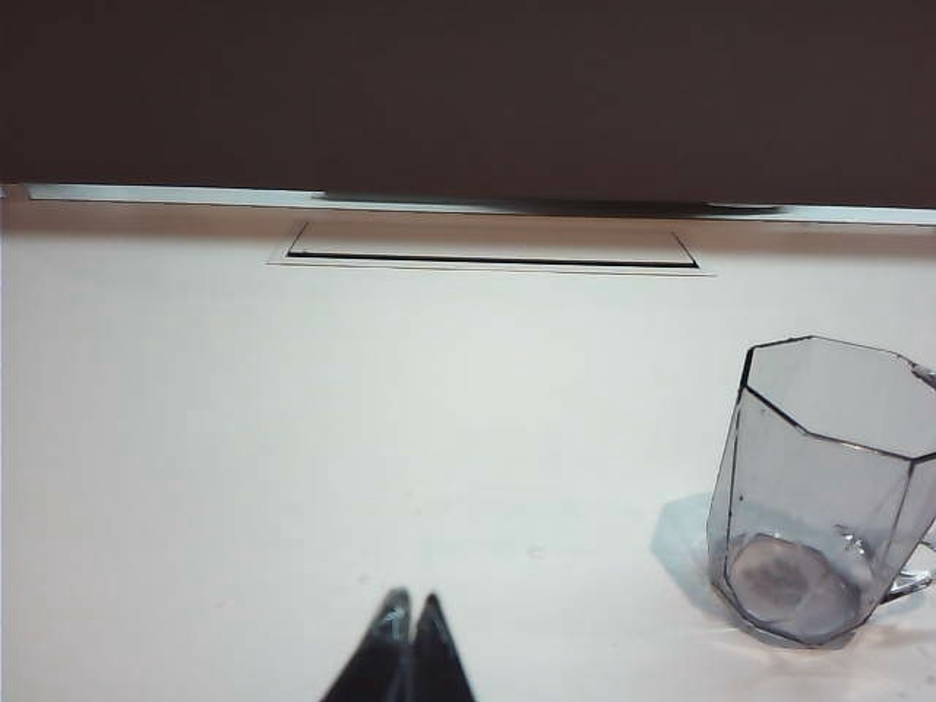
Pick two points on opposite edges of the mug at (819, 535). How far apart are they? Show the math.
Real size ≈ 12.1 cm
Opposite edges: (808, 646), (839, 341)
Size in pixels = √((839 - 808)² + (646 - 341)²) = 307 px
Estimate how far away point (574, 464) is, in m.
0.359
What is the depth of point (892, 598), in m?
0.285
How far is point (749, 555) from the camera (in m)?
0.256
